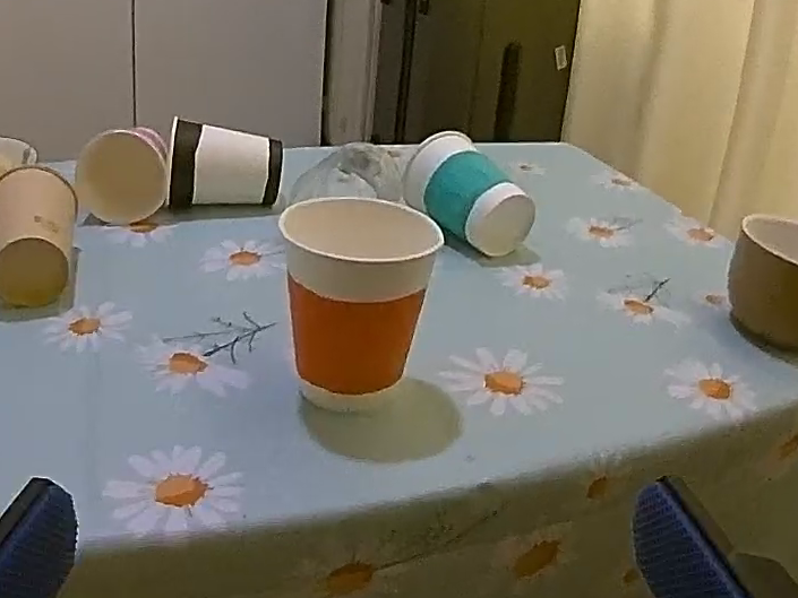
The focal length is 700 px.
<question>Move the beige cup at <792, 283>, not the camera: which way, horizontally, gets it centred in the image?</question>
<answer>left</answer>
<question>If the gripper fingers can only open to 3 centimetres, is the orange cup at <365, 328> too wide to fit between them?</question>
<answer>yep</answer>
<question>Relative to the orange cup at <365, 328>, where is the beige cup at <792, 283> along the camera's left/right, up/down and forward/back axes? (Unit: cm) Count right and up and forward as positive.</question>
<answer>27.7, 2.2, 7.3</answer>
